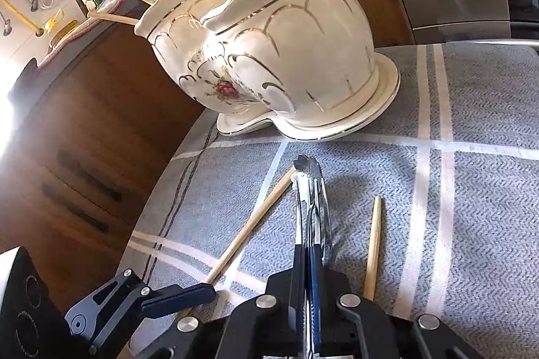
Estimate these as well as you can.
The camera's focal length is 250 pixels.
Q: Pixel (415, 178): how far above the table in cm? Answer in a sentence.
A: It's 0.0 centimeters up.
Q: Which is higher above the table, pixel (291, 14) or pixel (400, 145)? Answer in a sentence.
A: It's pixel (291, 14).
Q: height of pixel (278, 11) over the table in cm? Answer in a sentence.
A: It's 9.7 centimeters up.
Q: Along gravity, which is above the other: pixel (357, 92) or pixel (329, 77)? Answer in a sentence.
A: Pixel (329, 77) is higher.
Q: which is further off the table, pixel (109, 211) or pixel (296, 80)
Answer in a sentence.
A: It's pixel (296, 80).
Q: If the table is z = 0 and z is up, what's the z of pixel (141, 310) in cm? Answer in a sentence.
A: It's 4.0 centimeters up.
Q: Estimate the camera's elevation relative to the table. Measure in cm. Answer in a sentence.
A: It's 11.8 centimeters up.
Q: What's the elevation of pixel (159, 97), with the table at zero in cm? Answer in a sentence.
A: It's 4.5 centimeters up.
